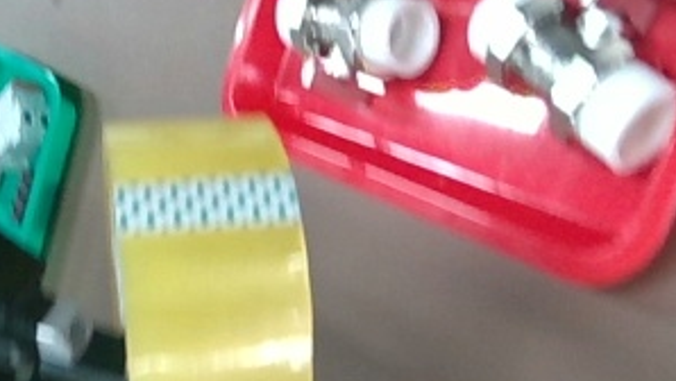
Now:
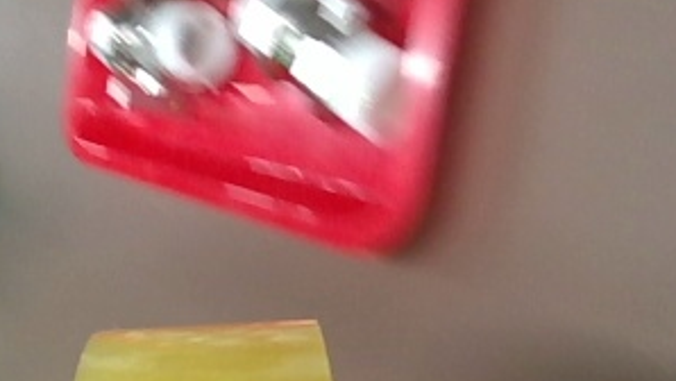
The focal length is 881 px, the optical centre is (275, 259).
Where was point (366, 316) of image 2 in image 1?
[561, 345]
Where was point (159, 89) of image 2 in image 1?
[349, 74]
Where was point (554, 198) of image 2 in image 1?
out of view
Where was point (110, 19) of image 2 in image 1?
out of view
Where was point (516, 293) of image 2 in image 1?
out of view
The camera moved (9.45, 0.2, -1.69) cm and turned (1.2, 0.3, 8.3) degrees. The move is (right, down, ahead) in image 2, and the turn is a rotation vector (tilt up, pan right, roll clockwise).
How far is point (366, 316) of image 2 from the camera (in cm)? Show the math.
Match in image 1: (561, 345)
Lens distortion: small
Without the rotation = (561, 345) rotated by (-1.2, -0.3, -8.3) degrees = (567, 322)
Parallax in x = 567 - 366 = 201 px
Pixels from centre = 567 - 275 = 292 px
Depth = (focal length × move right - pixels from centre × move ahead) / parallax = (881 × 9.45 - 292 × (-1.69)) / 201 = (8325.45 - (-493.48)) / 201 = 8818.93 / 201 = 43.9 cm
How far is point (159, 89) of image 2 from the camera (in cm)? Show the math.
Match in image 1: (349, 74)
Lens distortion: small
Without the rotation = (349, 74) rotated by (-1.2, -0.3, -8.3) degrees = (318, 85)
Parallax in x = 318 - 159 = 159 px
Pixels from centre = 318 - 275 = 43 px
Depth = (focal length × move right - pixels from centre × move ahead) / parallax = (881 × 9.45 - 43 × (-1.69)) / 159 = (8325.45 - (-72.67)) / 159 = 8398.12 / 159 = 52.8 cm
